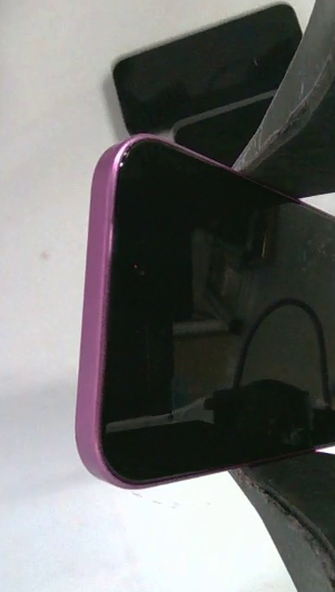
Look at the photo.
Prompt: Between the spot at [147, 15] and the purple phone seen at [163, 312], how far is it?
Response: approximately 38.1 cm

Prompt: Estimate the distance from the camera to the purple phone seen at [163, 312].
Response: approximately 10.0 cm

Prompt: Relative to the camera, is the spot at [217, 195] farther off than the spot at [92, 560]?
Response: no

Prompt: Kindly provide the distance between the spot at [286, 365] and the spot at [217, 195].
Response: approximately 4.8 cm

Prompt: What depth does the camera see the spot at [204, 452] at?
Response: approximately 10.5 cm

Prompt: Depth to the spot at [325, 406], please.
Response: approximately 13.3 cm

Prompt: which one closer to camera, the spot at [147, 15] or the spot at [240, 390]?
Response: the spot at [240, 390]

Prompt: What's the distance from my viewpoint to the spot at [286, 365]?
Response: approximately 12.4 cm

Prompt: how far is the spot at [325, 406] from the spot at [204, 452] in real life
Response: approximately 4.7 cm

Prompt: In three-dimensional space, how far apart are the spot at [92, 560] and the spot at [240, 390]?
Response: approximately 28.4 cm

